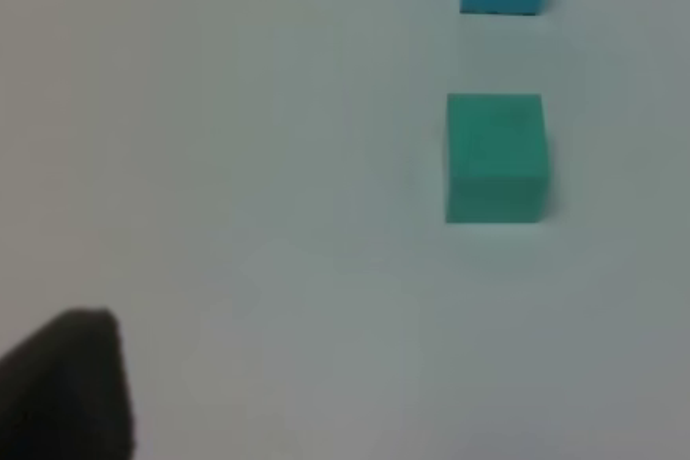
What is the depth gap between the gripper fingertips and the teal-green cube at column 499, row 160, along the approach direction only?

228 mm

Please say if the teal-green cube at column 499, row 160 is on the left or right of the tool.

Right

